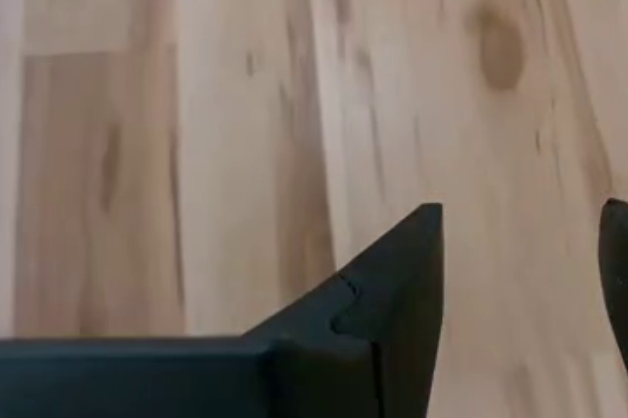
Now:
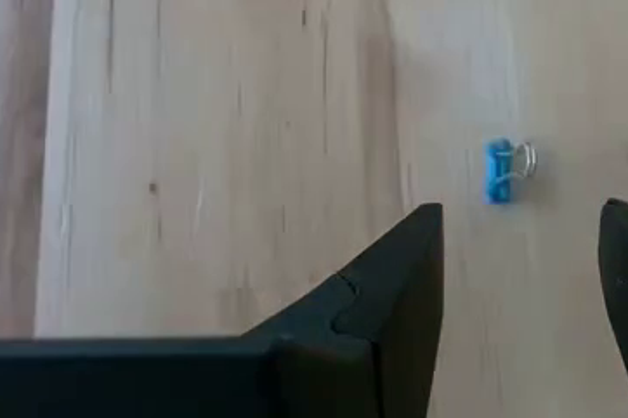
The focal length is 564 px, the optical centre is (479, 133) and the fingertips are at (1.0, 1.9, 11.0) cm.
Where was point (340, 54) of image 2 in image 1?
[570, 174]
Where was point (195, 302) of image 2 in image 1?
[483, 383]
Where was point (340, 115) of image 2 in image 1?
[576, 224]
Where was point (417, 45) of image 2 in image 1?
[625, 169]
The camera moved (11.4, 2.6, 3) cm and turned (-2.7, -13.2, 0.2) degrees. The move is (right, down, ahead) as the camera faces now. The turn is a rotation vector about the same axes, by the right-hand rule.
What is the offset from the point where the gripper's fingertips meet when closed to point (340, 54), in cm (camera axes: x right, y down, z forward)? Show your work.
Same point in image 1: (570, 174)
Lens distortion: small
With the camera's turn undone = (570, 174) rotated by (2.7, 13.2, -0.2) degrees = (711, 149)
Shift in x = 711 - 340 = 371 px
Pixels from centre = 711 - 479 = 232 px
Depth = (focal length · move right - pixels from centre · move ahead) / shift = (564 · 11.4 - 232 · 3) / 371 = (6429.6 - 696) / 371 = 5733.6 / 371 = 15.5 cm
Right of the camera = (x - centre x) · depth / focal length = (340 - 479) · 15.5 / 564 = -3.8 cm
Down from the camera = (y - centre y) · depth / focal length = (54 - 133) · 15.5 / 564 = -2.2 cm
Offset = (right, down, depth) - fingertips = (-3.8, -2.2, 15.5) - (1.0, 1.9, 11.0) = (-4.8, -4.1, 4.5) cm
Is that point where the fingertips would close? no
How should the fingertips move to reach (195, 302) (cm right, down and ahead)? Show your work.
Same point in image 1: (483, 383)
Lens distortion: small
With the camera's turn undone = (483, 383) rotated by (2.7, 13.2, -0.2) degrees = (615, 358)
Shift in x = 615 - 195 = 420 px
Pixels from centre = 615 - 479 = 136 px
Depth = (focal length · move right - pixels from centre · move ahead) / shift = (564 · 11.4 - 136 · 3) / 420 = (6429.6 - 408) / 420 = 6021.6 / 420 = 14.3 cm
Right of the camera = (x - centre x) · depth / focal length = (195 - 479) · 14.3 / 564 = -7.2 cm
Down from the camera = (y - centre y) · depth / focal length = (302 - 133) · 14.3 / 564 = 4.3 cm
Offset = (right, down, depth) - fingertips = (-7.2, 4.3, 14.3) - (1.0, 1.9, 11.0) = (-8.2, 2.4, 3.3) cm
Is that point where the fingertips would close? no
